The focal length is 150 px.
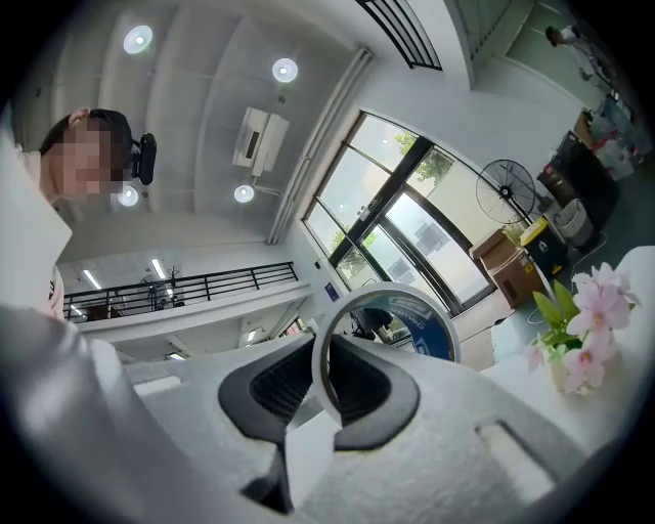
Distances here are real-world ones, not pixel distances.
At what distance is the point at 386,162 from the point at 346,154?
1178 mm

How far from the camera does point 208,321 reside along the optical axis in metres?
2.730

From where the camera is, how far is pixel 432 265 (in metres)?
2.408

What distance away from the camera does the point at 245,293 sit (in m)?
3.493

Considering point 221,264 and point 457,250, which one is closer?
point 457,250

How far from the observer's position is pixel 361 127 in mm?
2974

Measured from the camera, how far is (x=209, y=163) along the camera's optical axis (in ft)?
10.834

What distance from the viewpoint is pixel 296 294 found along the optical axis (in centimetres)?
424.6

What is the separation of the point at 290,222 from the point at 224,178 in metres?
2.477

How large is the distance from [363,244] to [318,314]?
8.081 ft

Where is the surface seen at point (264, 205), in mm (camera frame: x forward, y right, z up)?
(5297, -2172, 1947)

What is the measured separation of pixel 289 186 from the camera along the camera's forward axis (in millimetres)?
4010

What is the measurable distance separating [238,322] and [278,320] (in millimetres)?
2127

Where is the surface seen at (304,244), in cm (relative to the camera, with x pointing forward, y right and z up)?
(455.4, -58.1, 42.5)

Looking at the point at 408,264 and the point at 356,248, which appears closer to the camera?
the point at 408,264

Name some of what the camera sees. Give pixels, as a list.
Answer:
- roll [436, 331]

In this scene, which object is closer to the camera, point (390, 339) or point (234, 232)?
point (390, 339)

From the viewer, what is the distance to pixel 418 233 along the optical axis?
8.339ft
